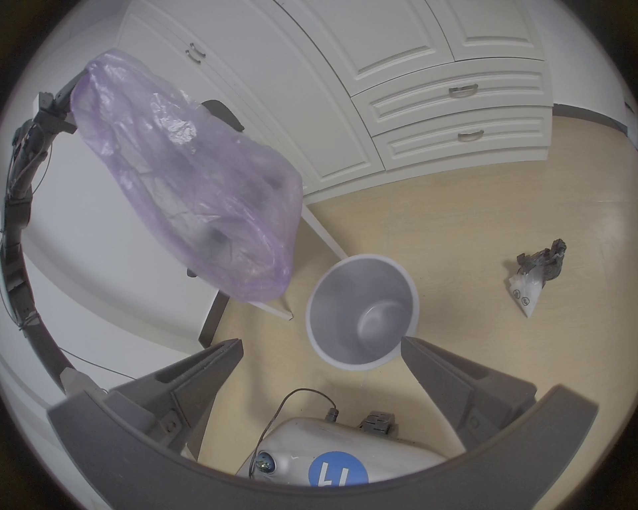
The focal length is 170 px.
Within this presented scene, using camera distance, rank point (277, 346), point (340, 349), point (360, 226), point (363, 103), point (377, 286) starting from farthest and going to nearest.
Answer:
point (360, 226)
point (277, 346)
point (363, 103)
point (377, 286)
point (340, 349)

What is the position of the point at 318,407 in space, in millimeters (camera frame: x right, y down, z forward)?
(1, 479, 433)

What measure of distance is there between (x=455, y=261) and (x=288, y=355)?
2.203ft

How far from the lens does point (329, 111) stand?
0.569m

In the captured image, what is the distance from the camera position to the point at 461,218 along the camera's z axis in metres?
0.493

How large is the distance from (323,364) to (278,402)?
243mm

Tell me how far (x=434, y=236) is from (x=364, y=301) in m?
0.338

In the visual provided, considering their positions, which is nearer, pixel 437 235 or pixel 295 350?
pixel 437 235

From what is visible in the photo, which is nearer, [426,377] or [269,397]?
[426,377]

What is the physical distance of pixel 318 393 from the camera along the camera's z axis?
460 millimetres

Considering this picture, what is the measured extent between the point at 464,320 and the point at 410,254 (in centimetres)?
27.0

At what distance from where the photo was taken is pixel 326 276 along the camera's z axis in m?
0.391

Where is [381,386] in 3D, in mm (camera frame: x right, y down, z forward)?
(171, 358, 384)

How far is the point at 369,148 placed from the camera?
0.669m

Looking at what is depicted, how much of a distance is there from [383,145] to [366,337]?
29.42 inches

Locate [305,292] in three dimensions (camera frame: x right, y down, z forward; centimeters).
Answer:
(-5.4, 15.9, 73.4)

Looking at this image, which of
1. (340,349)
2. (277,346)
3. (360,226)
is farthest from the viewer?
(360,226)

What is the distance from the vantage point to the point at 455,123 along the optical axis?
1.418 feet

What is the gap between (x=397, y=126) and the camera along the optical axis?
538 millimetres

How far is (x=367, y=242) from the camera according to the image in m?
0.690

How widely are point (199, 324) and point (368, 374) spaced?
1019 mm

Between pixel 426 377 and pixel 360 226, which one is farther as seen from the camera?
pixel 360 226

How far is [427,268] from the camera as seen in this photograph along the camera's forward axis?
0.490 metres
